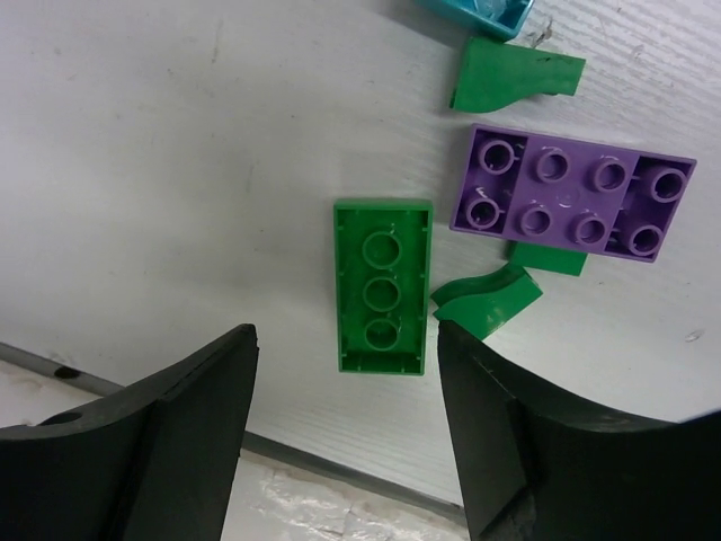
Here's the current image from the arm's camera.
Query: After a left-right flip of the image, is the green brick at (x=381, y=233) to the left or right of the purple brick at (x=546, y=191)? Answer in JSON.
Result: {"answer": "right"}
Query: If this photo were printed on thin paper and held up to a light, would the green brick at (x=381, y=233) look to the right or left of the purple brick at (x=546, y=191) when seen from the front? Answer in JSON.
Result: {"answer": "left"}
